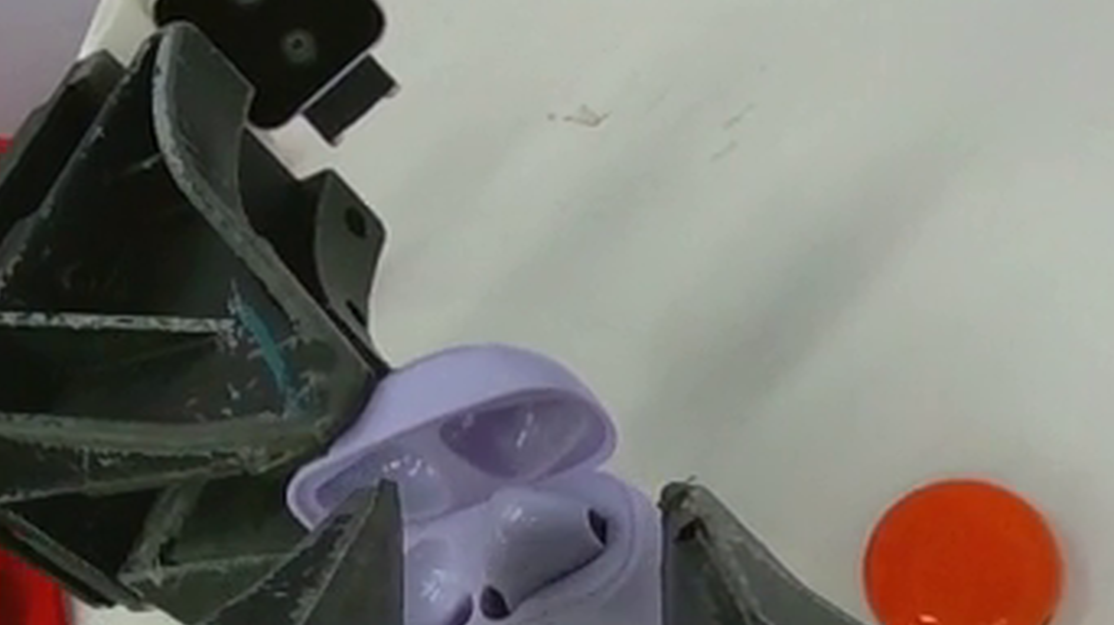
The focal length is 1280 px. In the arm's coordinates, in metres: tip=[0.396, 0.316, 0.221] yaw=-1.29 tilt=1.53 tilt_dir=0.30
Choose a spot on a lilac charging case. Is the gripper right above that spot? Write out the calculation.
Lilac charging case: pixel (522, 538)
Spot straight below the gripper: (583, 561)
Gap right in the picture ≈ -0.006 m
Gap up in the picture ≈ 0.003 m
Picture right, in the arm's axes = (cos(yaw), sin(yaw)) = (cos(-1.29), sin(-1.29)) = (0.277, -0.961)
Picture up, in the arm's axes = (-sin(yaw), cos(yaw)) = (0.961, 0.277)
Move = gap right · picture right + gap up · picture up = -0.006 · (0.277, -0.961) + 0.003 · (0.961, 0.277) = (0.001, 0.007) m
Goal = tip + move = (0.396, 0.316) + (0.001, 0.007) = (0.397, 0.323) m
Distance to move = √(0.001² + 0.007²) = 0.007 m
Lined up (within 0.02 m)? 0.007 < 0.02, so yes
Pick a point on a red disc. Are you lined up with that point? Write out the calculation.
Red disc: pixel (962, 558)
Spot straight below the gripper: (583, 561)
Gap right in the picture ≈ 0.028 m
Gap up in the picture ≈ 0.076 m
Picture right, in the arm's axes = (cos(yaw), sin(yaw)) = (cos(-1.29), sin(-1.29)) = (0.277, -0.961)
Picture up, in the arm's axes = (-sin(yaw), cos(yaw)) = (0.961, 0.277)
Move = gap right · picture right + gap up · picture up = 0.028 · (0.277, -0.961) + 0.076 · (0.961, 0.277) = (0.081, -0.006) m
Goal = tip + move = (0.396, 0.316) + (0.081, -0.006) = (0.477, 0.310) m
Distance to move = √(0.081² + (-0.006)²) = 0.081 m
Lined up (within 0.02 m)? 0.081 ≥ 0.02, so no
